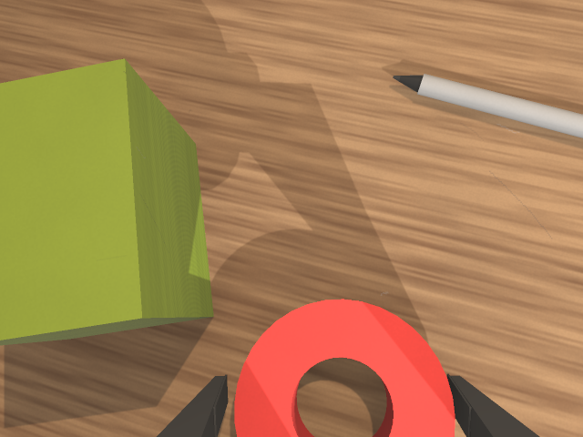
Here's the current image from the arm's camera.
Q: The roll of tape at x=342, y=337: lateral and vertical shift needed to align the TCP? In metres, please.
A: 0.002 m right, 0.019 m up
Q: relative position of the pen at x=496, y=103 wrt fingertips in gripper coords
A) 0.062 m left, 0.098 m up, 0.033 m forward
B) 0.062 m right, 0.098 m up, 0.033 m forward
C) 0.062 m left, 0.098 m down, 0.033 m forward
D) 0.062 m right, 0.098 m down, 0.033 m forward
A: B
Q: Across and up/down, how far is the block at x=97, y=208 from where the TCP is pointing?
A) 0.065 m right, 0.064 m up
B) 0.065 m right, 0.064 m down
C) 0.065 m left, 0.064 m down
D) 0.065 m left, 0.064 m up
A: D
